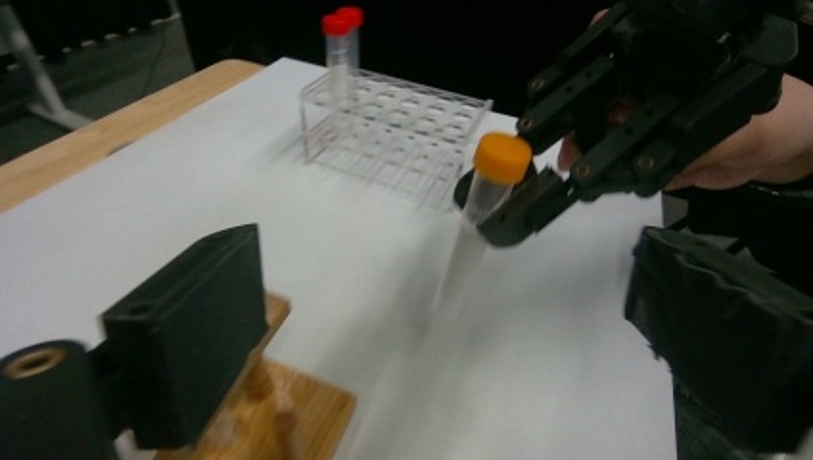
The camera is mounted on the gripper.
1. I'm curious how wide the orange cap located at (503, 154) is. No need to be exact. Spell it out.
Twenty-one millimetres.
2. Looking at this photo, what's the depth of the orange cap located at (503, 154)? No need to be exact. Spell it out.
One hundred fifty-seven millimetres.
